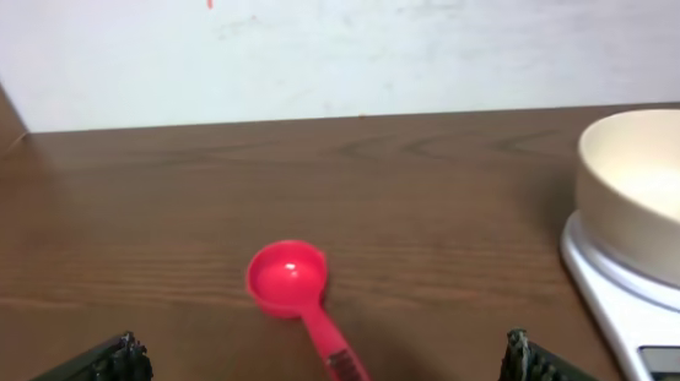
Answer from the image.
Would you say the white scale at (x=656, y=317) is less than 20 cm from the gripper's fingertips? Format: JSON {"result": false}
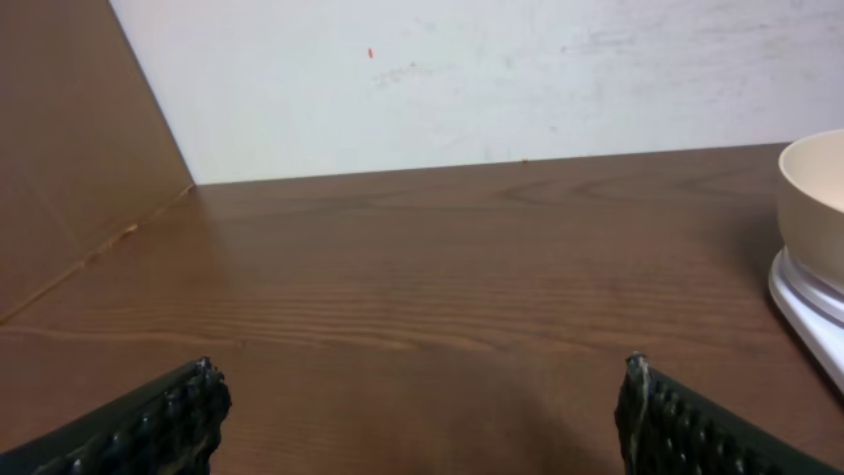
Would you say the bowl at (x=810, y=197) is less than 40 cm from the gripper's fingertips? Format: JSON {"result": true}
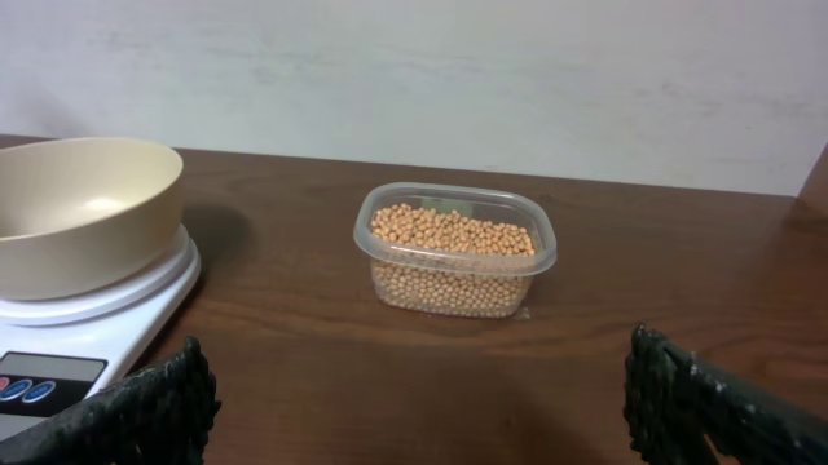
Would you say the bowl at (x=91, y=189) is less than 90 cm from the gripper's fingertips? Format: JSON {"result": true}
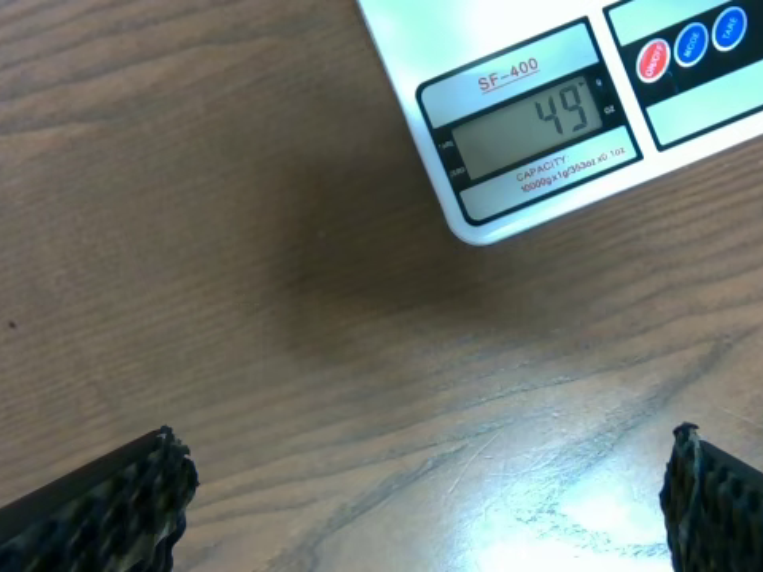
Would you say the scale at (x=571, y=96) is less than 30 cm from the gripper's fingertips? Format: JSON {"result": true}
